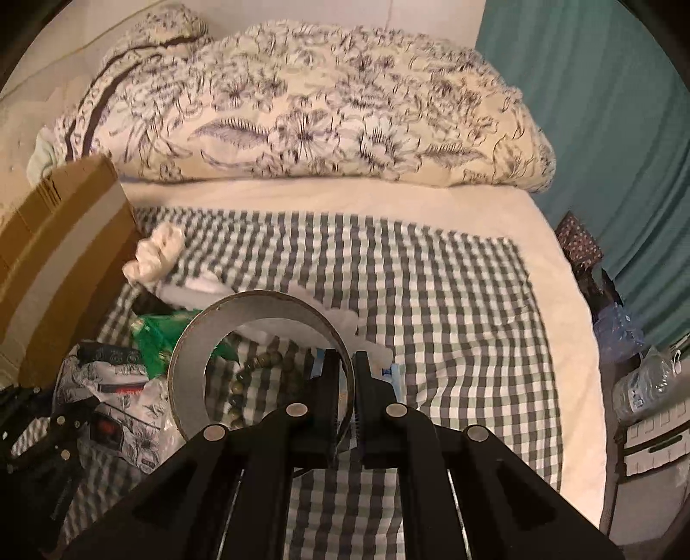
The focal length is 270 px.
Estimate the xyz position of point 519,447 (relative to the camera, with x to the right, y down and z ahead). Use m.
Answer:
(0.163, 0.147, 0.174)

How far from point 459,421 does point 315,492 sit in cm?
13.7

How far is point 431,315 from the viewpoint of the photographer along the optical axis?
256mm

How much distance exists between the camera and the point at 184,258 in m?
0.284

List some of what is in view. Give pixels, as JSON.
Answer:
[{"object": "grey tape roll", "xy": [259, 328]}, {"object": "teal curtain", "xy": [604, 108]}]

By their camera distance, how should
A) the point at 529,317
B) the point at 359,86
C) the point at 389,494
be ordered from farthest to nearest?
the point at 359,86 > the point at 529,317 > the point at 389,494

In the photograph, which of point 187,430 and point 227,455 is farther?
point 187,430

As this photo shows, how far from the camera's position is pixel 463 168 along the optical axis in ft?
1.237

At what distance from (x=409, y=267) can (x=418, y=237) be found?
0.166ft

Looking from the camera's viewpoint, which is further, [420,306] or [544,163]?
[544,163]

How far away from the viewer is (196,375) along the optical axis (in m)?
0.122

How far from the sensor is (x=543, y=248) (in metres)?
0.342

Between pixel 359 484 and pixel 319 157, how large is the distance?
0.396 m

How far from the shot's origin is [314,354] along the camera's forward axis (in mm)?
233

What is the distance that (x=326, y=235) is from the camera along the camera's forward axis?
31.0cm

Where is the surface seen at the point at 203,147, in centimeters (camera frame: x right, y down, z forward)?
(-21.7, -21.9, 32.6)

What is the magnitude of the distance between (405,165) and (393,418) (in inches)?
15.46

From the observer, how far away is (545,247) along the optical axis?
0.344 metres
